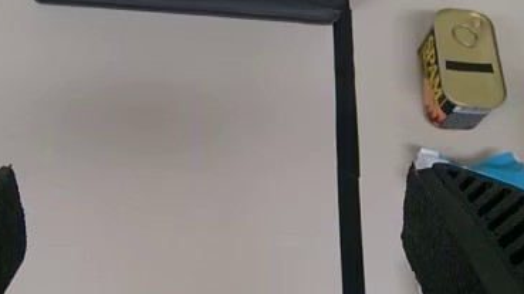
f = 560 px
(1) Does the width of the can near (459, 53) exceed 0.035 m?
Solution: yep
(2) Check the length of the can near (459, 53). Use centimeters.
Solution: 10.9
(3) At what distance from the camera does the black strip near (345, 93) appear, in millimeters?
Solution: 507
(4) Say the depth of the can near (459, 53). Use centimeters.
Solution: 48.2
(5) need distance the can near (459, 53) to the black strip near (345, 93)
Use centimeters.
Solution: 10.3
